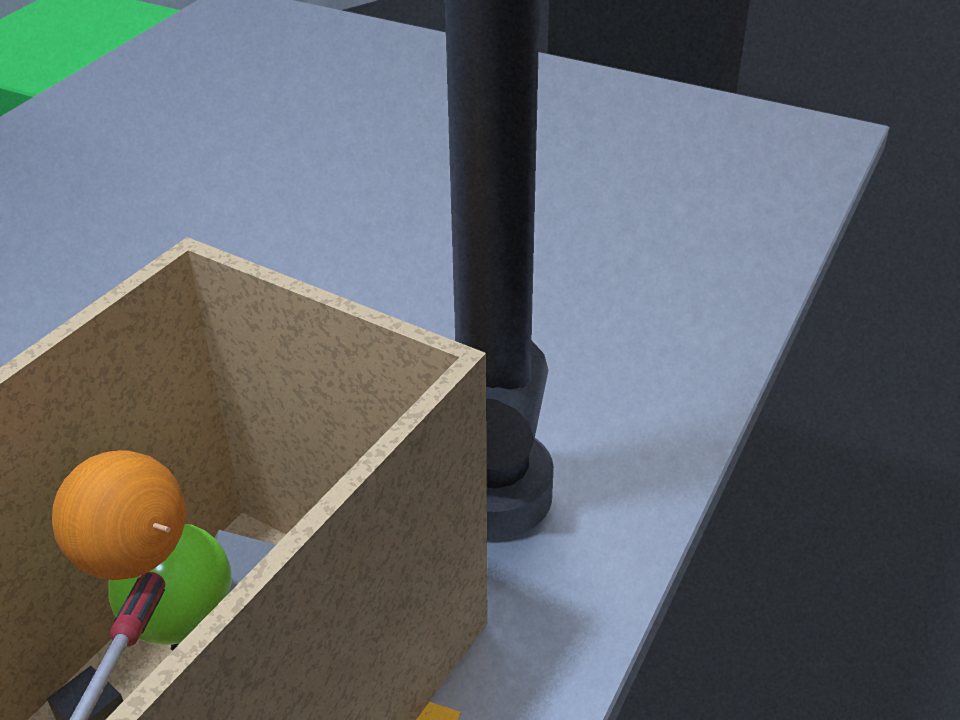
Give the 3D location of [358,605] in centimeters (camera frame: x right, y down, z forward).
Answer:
(-5.8, 11.7, 54.8)

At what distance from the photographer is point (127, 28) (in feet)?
7.155

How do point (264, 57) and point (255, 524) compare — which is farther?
point (264, 57)

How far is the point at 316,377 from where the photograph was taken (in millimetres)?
650

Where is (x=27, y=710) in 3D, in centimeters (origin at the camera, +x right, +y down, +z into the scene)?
(-26.0, 20.2, 66.2)

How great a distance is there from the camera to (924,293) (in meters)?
2.371

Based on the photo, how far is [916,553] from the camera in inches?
72.60

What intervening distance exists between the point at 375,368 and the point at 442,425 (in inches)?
2.83

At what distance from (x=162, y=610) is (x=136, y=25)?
6.070 ft

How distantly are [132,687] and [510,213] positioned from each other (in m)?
0.357

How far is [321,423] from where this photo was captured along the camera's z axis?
674 mm

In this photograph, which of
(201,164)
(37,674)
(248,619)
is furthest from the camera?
(201,164)

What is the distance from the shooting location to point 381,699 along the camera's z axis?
61.2 cm

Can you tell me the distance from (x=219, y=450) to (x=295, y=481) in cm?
5.6

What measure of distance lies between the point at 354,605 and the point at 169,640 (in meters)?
0.115

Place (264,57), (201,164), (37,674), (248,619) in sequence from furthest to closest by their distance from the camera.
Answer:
(264,57), (201,164), (37,674), (248,619)

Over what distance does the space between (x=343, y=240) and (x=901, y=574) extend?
118.5cm

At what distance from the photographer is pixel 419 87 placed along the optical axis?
4.178 feet

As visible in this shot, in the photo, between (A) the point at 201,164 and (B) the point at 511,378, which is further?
(A) the point at 201,164

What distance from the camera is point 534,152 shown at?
61.6 cm

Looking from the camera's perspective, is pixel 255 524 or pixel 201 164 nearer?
pixel 255 524

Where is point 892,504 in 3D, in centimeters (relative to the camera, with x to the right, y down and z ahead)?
(68.9, 24.1, 192.5)

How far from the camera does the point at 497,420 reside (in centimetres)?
70.6
